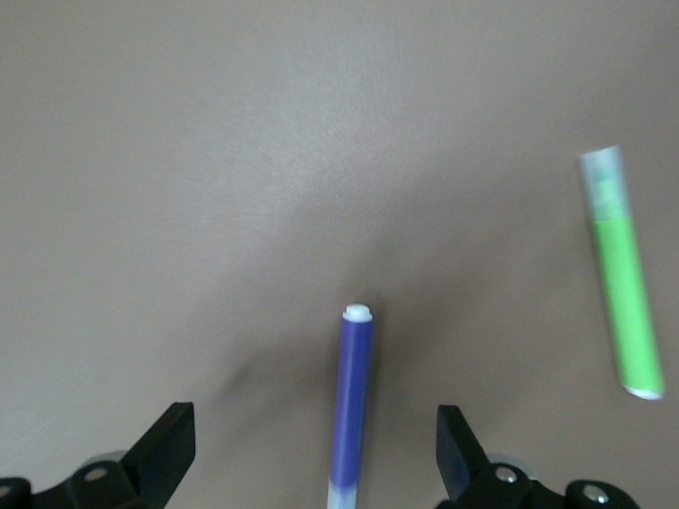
Q1. How long is the green pen at <640, 370> from one end to the other?
A1. 5.2 inches.

Q2. Work out how far the purple pen at <357, 318> is from the camera's viewpoint.
A2. Approximately 8.1 inches.

Q3. How far apart, point to point, are the green pen at <640, 370> and the purple pen at <357, 318>?
A3. 6.1 inches

Q4. What depth would a depth sensor at the camera report for the green pen at <640, 370>?
A4. Approximately 8.5 inches.

